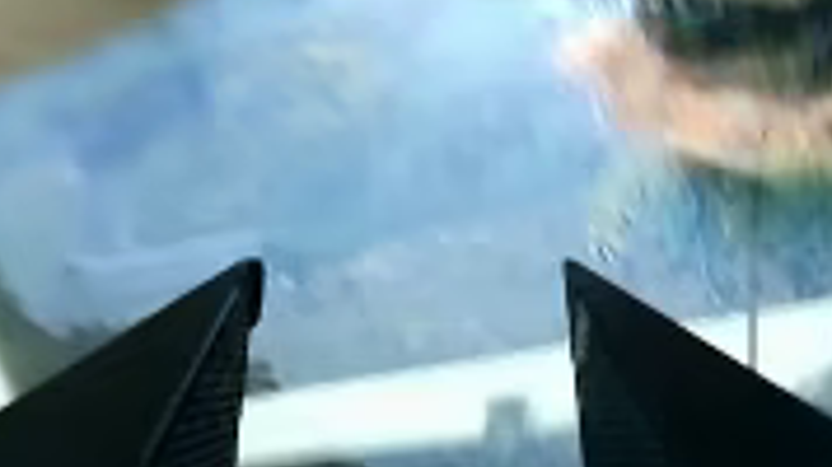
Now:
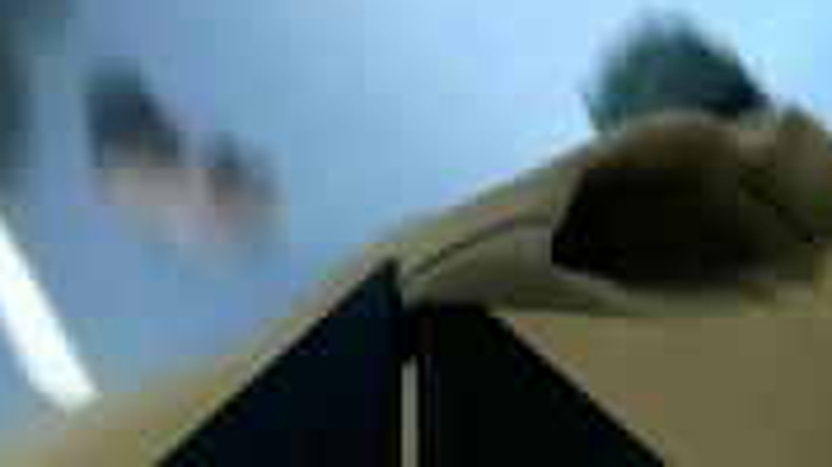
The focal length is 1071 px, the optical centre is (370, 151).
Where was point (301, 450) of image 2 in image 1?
on the gripper
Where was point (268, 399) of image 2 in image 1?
on the gripper
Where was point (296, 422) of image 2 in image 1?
on the gripper
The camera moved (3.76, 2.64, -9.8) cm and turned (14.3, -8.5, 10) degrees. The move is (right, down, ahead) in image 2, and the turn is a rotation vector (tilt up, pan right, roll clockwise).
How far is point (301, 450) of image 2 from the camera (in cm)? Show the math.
Same point in image 1: it moves with the camera, so can't triangulate
Depth by eye: about 10.6 cm
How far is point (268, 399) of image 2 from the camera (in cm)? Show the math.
Same point in image 1: it moves with the camera, so can't triangulate
Depth by eye: about 11.8 cm
